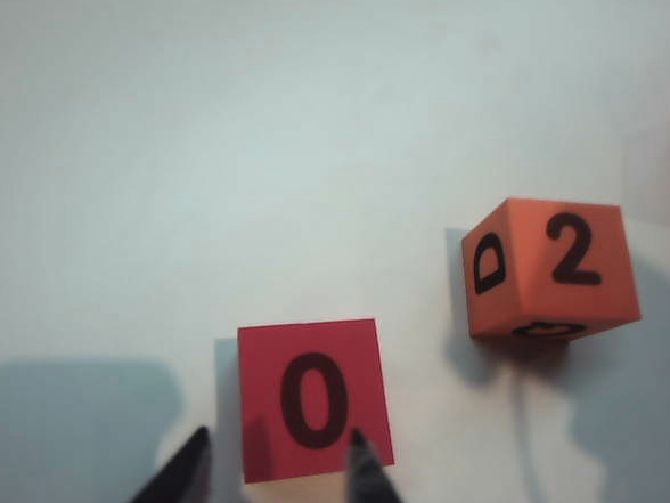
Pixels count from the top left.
Input: Which would survive longer if the image were gradually cropped from the right: the orange block @ (x=548, y=270) or the red block @ (x=310, y=375)?
A: the red block B: the orange block
Output: A
Input: Cutting a strip off one side of this photo to lose the red block @ (x=310, y=375) but keep the orange block @ (x=548, y=270), which side should I cut, right or left?
A: left B: right
Output: A
Input: Turn the image upside down: which of the orange block @ (x=548, y=270) or the red block @ (x=310, y=375) would now appear lower?
A: the orange block B: the red block
Output: A
